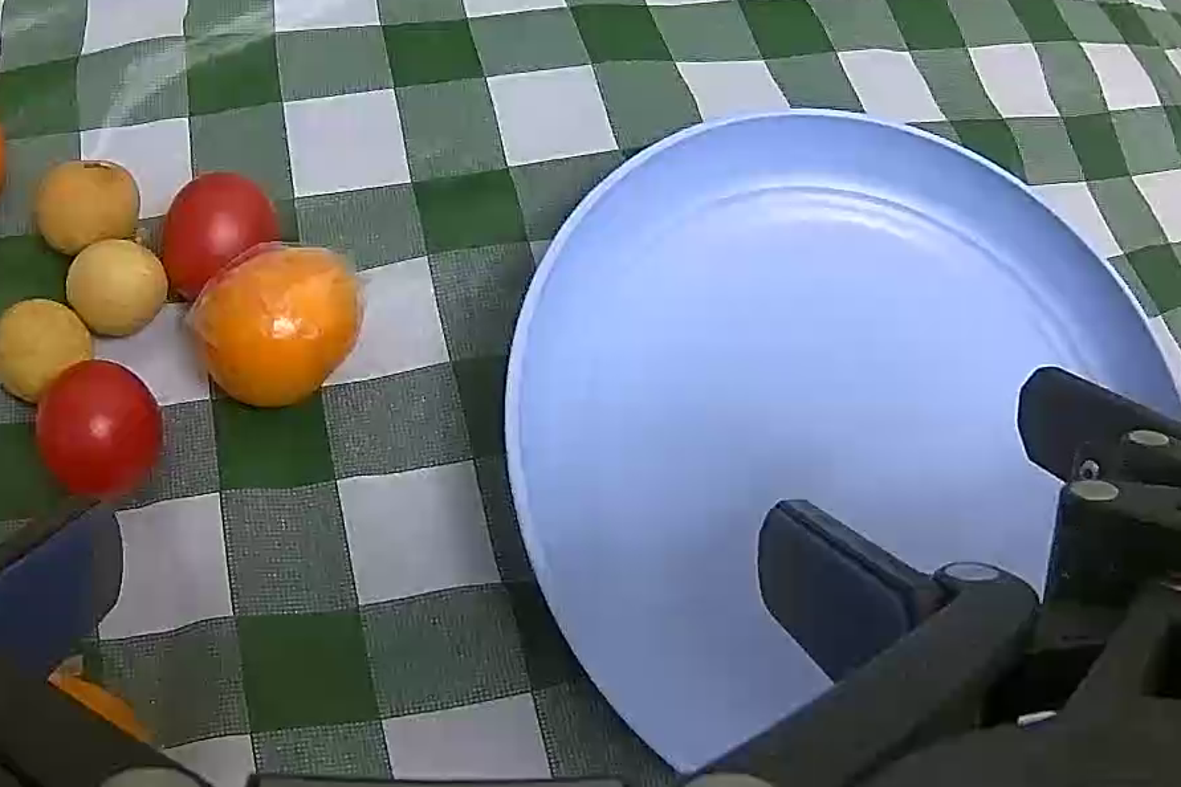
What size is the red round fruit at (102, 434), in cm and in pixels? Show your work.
True size ~ 3.4 cm
Edge pixels: (57, 377), (140, 481)
Size in the image = sqrt((140 - 57)**2 + (481 - 377)**2) = 133 px
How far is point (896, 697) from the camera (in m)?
0.069
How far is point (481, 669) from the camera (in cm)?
23.2
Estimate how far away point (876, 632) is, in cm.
9.6
